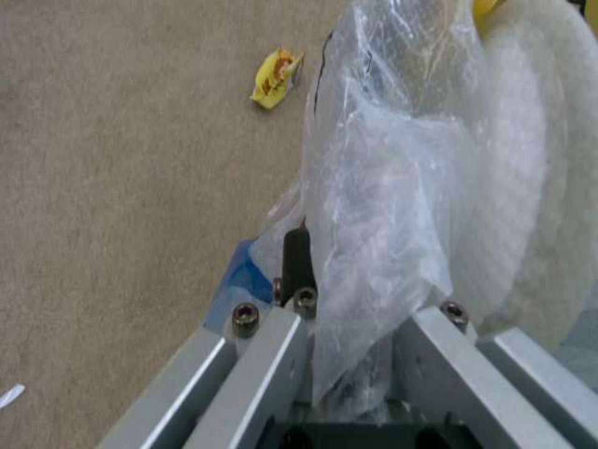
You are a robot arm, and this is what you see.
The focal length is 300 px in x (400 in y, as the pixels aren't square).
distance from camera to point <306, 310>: 4 in
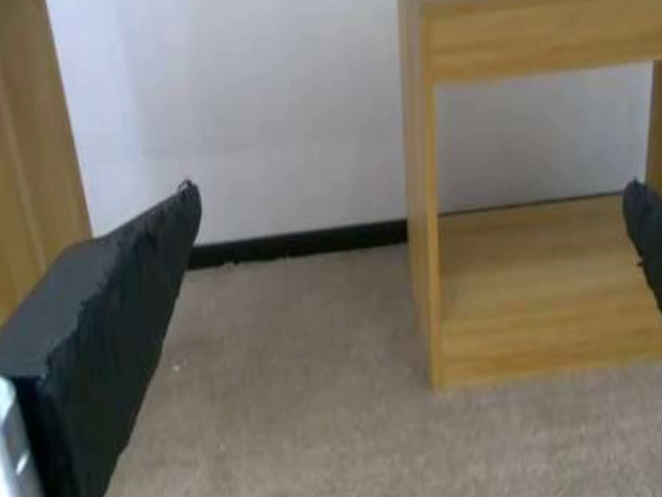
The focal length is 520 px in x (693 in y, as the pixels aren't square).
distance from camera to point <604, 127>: 48 in
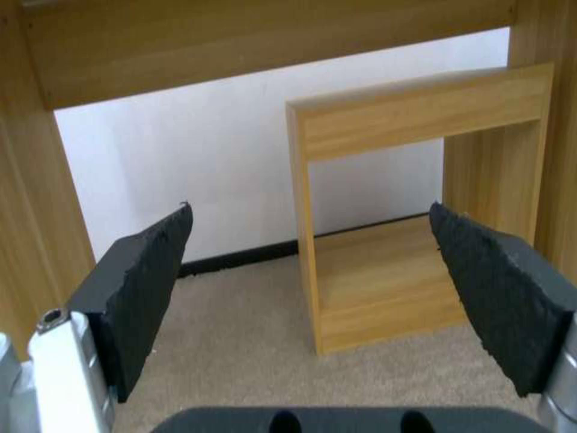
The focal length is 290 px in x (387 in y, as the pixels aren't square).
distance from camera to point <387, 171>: 47 in
